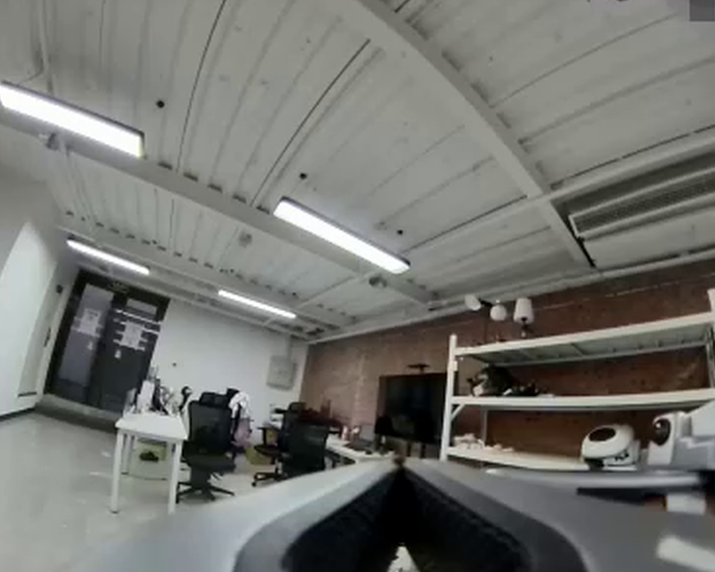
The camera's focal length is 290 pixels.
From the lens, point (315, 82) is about 1.56 m away.
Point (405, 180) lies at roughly 2.16 m from the camera.
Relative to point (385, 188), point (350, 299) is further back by 2.40 m.
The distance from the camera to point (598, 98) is 1.17 m.
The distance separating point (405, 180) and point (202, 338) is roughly 4.85 m.
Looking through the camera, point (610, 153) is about 1.42 m away.
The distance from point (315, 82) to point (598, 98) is 1.58 m.
